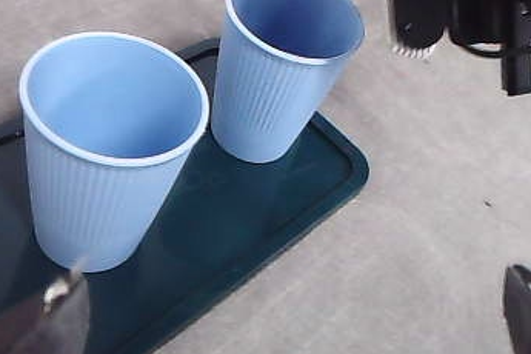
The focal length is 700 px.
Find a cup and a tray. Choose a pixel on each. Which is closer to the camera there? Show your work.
Cup: at (113, 105), depth ≈ 36.5 cm
Tray: at (233, 213), depth ≈ 43.2 cm
Compare the depths: 36.5 < 43.2
Closer to the camera: cup
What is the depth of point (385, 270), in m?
0.44
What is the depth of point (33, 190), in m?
0.34
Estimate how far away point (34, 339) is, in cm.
10.0
